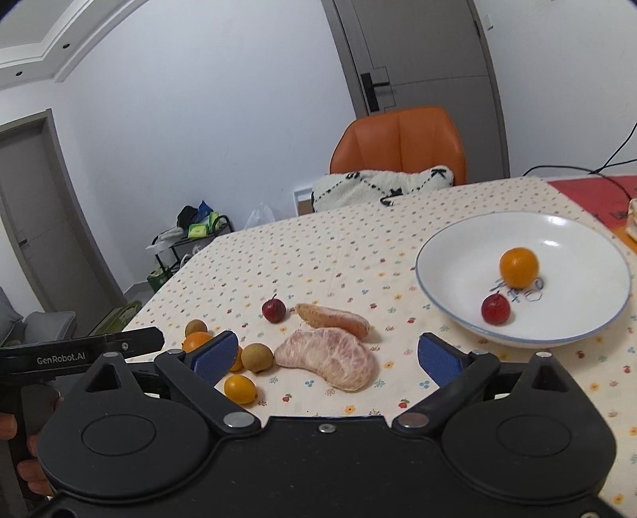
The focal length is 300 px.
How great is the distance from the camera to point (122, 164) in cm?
190.3

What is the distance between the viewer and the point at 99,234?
2.170m

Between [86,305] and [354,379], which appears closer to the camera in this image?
[354,379]

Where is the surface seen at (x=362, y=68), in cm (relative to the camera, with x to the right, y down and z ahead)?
(19.9, -110.7, 142.3)

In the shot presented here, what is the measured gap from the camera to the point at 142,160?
187.1cm

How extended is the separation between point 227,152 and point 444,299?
187.9 centimetres

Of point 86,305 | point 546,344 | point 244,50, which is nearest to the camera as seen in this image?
point 546,344

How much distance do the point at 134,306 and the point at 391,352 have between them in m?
2.705

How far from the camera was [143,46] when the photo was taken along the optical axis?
4.635 feet

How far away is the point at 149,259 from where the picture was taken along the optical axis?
231.5 cm

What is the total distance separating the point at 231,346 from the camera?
123 millimetres

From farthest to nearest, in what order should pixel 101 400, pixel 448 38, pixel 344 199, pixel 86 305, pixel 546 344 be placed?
pixel 86 305, pixel 448 38, pixel 344 199, pixel 546 344, pixel 101 400

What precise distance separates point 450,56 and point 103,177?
109.87 inches

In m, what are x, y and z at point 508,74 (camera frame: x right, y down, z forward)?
(0.970, -1.010, 1.129)

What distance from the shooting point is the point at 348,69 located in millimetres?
1436

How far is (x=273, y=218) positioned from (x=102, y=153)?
5.746 ft

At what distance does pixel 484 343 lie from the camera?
8.04 inches

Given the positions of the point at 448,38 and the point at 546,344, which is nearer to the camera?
the point at 546,344

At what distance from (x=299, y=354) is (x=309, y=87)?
1.704 m

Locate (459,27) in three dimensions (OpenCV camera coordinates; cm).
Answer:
(76.9, -136.7, 118.5)

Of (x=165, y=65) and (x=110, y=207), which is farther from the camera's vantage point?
(x=110, y=207)

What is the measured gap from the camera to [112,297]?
7.389 ft

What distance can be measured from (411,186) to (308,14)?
1.351 m
